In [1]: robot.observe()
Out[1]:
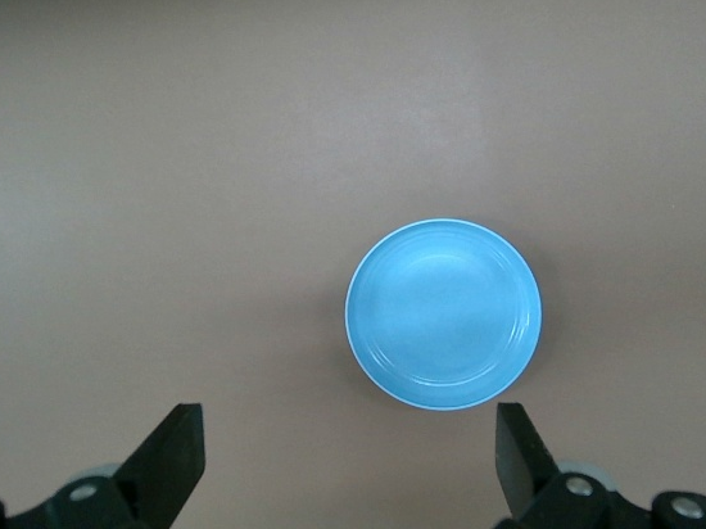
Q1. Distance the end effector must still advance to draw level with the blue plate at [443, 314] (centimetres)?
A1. Close to 35.3 cm.

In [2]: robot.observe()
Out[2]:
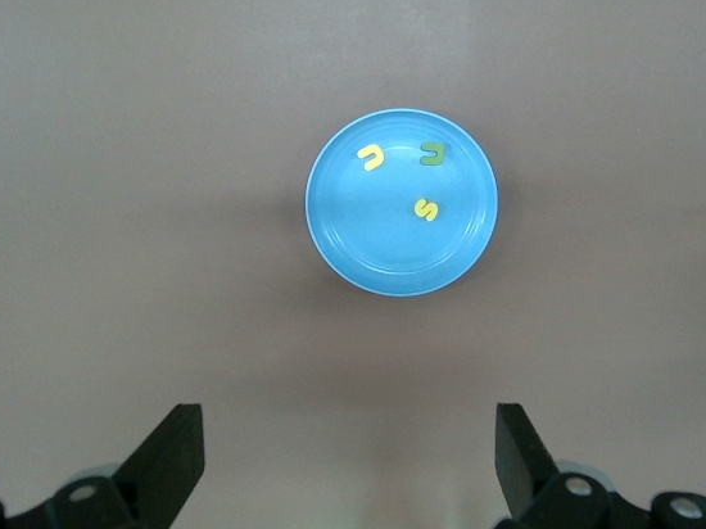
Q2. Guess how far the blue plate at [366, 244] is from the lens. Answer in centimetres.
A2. The blue plate at [366, 244] sits about 54.1 cm away.

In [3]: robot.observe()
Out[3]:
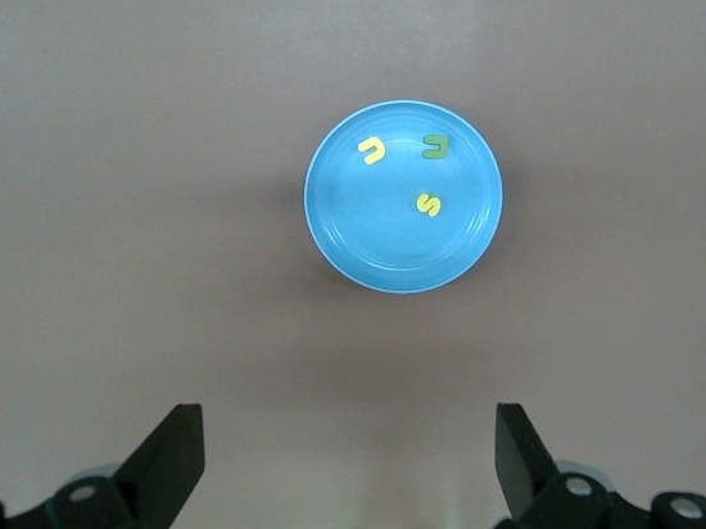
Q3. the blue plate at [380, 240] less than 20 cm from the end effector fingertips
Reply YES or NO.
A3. NO.

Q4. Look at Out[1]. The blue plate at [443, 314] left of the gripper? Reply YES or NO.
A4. NO.

